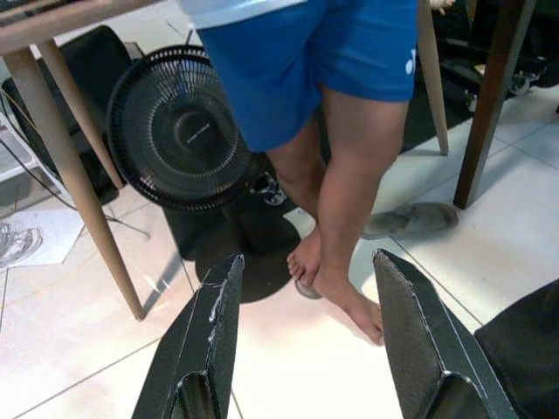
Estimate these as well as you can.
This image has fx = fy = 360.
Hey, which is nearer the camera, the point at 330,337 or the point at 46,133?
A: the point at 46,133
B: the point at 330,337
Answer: A
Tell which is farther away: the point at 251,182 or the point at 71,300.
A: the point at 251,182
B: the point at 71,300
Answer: B
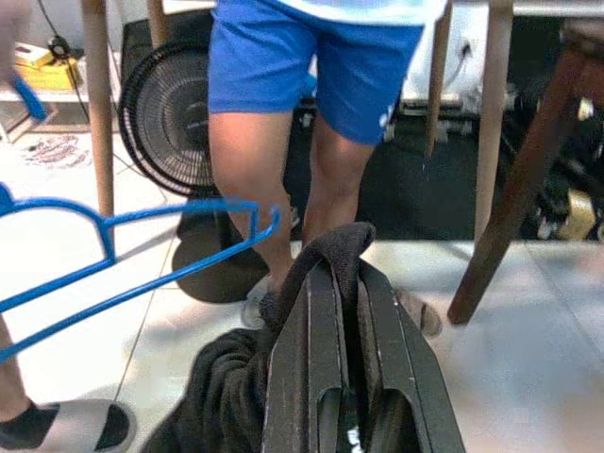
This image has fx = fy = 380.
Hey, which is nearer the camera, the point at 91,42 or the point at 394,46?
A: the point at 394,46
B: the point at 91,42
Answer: A
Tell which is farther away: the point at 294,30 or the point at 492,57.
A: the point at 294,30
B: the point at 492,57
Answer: B
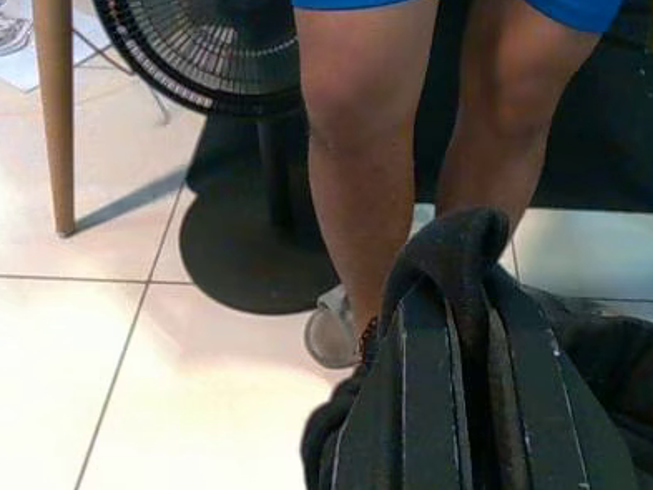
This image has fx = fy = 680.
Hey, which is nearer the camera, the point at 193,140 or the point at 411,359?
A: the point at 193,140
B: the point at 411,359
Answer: B
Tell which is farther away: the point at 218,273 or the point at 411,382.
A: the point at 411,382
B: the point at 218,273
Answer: B
